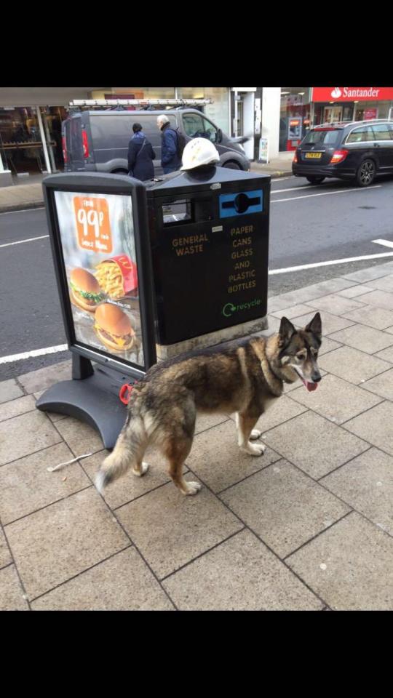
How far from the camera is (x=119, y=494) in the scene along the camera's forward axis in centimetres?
310

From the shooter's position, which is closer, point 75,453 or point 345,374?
point 75,453

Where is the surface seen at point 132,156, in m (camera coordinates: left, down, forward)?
(1.52, -4.58, 11.17)

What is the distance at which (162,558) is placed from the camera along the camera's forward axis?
103 inches

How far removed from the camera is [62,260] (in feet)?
11.8

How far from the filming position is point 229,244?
3.85 metres

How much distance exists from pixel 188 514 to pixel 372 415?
1.72 meters

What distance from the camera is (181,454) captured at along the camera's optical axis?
2.84 metres

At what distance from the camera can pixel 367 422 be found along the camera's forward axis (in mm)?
3654

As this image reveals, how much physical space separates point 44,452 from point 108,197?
74.5 inches

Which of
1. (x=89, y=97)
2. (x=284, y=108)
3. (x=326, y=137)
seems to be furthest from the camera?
(x=284, y=108)

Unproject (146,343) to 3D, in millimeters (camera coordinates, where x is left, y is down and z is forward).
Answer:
(338, -37, 3184)

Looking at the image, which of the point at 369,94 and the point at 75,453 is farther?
the point at 369,94

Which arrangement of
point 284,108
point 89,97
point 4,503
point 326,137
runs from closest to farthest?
1. point 4,503
2. point 326,137
3. point 89,97
4. point 284,108

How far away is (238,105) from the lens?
71.4 ft

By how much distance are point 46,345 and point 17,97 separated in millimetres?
16450

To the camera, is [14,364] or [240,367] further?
[14,364]

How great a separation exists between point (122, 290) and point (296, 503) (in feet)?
5.92

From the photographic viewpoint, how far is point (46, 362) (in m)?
4.94

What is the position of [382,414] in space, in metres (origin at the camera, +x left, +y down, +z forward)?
(-1.48, 0.52, 3.73)

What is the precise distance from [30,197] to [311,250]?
1040cm

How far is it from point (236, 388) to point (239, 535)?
0.88 m

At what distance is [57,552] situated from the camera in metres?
2.67
